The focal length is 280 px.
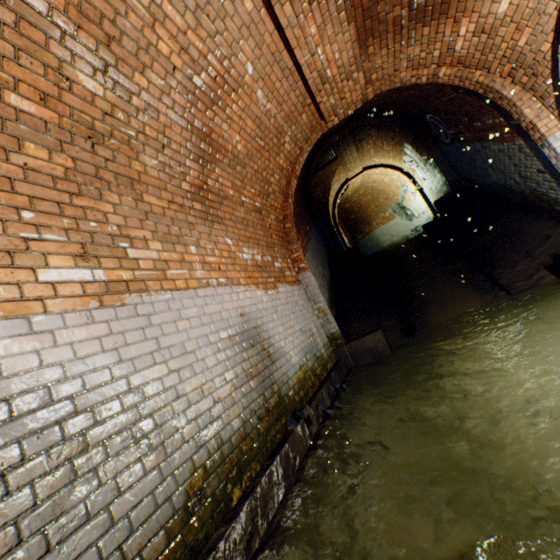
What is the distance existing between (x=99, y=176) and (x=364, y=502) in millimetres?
3182

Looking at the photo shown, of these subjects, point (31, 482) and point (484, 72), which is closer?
point (31, 482)

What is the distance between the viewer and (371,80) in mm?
4875

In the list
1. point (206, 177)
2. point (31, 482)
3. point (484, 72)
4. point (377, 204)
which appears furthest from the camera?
point (377, 204)

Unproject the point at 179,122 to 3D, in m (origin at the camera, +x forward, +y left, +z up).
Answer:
(2.94, 1.05, 1.65)

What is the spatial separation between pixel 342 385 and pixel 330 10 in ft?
15.9

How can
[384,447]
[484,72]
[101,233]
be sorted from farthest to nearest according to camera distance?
1. [484,72]
2. [384,447]
3. [101,233]

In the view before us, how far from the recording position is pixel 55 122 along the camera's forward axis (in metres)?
1.90

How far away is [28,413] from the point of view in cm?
127

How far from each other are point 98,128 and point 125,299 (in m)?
1.38

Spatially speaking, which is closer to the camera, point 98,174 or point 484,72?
point 98,174

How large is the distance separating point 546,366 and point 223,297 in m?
3.69

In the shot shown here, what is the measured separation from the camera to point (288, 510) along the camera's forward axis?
2.03 meters

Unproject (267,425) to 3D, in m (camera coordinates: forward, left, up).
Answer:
(2.65, 0.12, -1.38)

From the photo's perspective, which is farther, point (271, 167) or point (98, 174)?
point (271, 167)

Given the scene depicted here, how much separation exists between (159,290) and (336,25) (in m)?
3.88

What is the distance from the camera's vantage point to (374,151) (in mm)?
12906

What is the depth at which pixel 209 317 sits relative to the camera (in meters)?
2.66

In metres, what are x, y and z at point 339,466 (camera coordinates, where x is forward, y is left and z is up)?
(2.51, -0.53, -1.68)

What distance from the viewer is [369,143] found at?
39.5 ft

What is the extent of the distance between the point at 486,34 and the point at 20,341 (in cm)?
588

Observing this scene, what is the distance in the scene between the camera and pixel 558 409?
7.79 feet

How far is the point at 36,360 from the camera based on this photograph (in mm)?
1377
